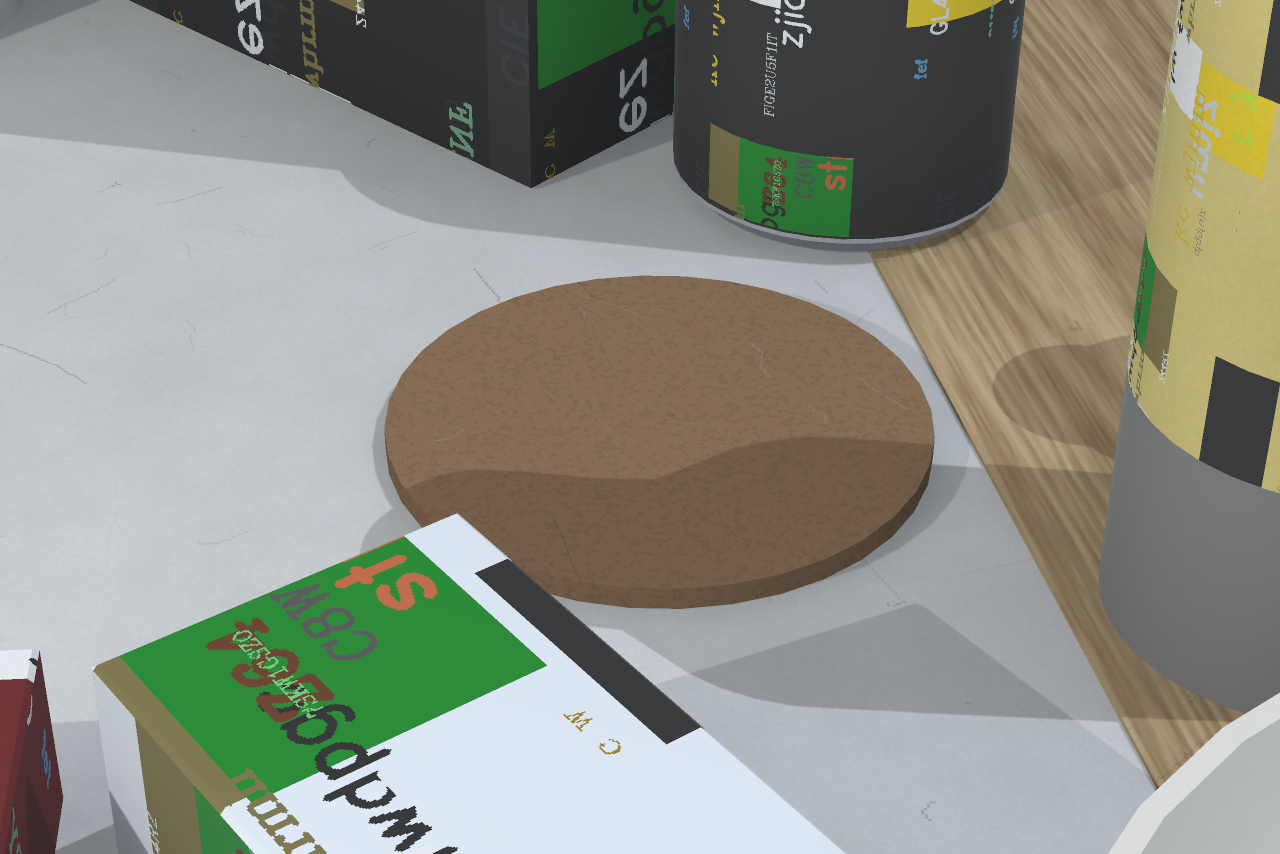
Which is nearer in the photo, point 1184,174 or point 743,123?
point 1184,174

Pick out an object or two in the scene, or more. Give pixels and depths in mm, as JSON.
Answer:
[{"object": "coaster", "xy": [663, 439], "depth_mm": 432}]

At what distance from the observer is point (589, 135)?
1.694ft

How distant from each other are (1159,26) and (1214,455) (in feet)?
0.754

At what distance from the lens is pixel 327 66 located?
1.762ft

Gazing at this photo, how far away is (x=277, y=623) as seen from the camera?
0.331 m

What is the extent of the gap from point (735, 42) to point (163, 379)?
11.9 cm

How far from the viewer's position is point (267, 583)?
406 millimetres

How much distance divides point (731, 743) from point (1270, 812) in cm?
9.8

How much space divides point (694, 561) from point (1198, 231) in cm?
9.9

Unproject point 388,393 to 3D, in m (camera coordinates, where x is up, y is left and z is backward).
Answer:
(0.006, 0.044, -0.450)

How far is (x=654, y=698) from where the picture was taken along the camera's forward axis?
0.320m

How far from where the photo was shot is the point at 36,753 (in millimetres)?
343

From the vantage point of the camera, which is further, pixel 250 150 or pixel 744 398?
pixel 250 150

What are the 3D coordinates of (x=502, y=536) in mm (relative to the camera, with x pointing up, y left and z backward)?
(-17, 22, -410)

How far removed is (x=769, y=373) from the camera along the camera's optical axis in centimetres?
44.9

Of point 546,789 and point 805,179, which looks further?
point 805,179

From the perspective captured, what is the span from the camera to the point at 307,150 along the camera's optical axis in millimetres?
522
